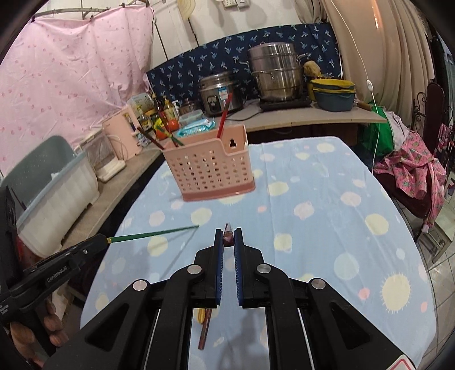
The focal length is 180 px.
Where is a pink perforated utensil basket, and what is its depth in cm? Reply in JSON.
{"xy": [210, 167], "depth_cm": 37.8}
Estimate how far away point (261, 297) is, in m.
0.06
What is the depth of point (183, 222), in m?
0.38
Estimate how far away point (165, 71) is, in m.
1.08
